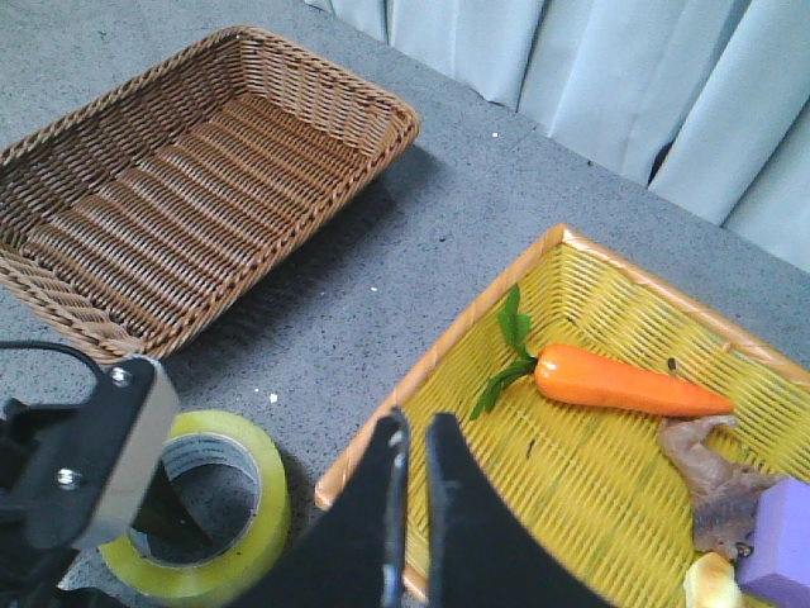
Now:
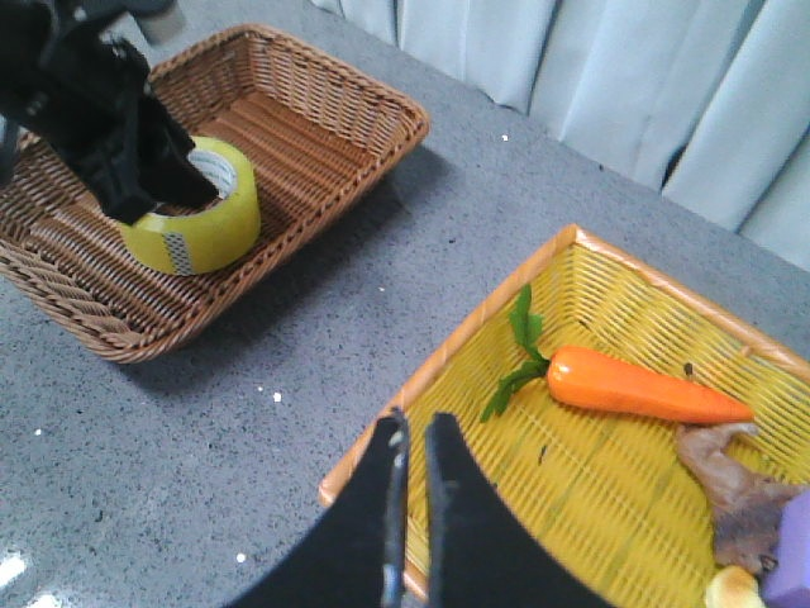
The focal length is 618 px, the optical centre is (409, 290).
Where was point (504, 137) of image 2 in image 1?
[494, 134]
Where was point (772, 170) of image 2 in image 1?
[755, 166]
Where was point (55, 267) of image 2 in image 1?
[52, 274]
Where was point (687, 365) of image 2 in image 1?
[671, 360]
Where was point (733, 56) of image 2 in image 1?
[715, 56]
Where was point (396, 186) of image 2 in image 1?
[388, 185]
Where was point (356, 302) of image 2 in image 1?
[349, 302]
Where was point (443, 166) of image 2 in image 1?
[434, 164]
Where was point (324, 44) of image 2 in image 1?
[315, 43]
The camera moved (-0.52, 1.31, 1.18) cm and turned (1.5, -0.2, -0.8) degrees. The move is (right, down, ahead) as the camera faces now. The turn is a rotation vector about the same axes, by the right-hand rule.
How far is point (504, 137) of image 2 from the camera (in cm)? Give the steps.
Match in image 1: (494, 134)
Lens distortion: small
Corrected for the turn = (494, 134) rotated by (-1.5, 0.2, 0.8) degrees = (498, 152)
Parallax in y = 152 - 137 = 15 px
Pixels from centre = 152 - 290 = -138 px
Depth = (focal length * move down - pixels from centre * move ahead) / parallax = (618 * 1.31 - (-138) * 1.18) / 15 = (809.58 - (-162.84)) / 15 = 972.42 / 15 = 64.8 cm
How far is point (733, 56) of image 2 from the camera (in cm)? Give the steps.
Match in image 1: (715, 56)
Lens distortion: small
Corrected for the turn = (715, 56) rotated by (-1.5, 0.2, 0.8) degrees = (718, 78)
Parallax in y = 78 - 56 = 22 px
Pixels from centre = 78 - 290 = -212 px
Depth = (focal length * move down - pixels from centre * move ahead) / parallax = (618 * 1.31 - (-212) * 1.18) / 22 = (809.58 - (-250.16)) / 22 = 1059.74 / 22 = 48.2 cm
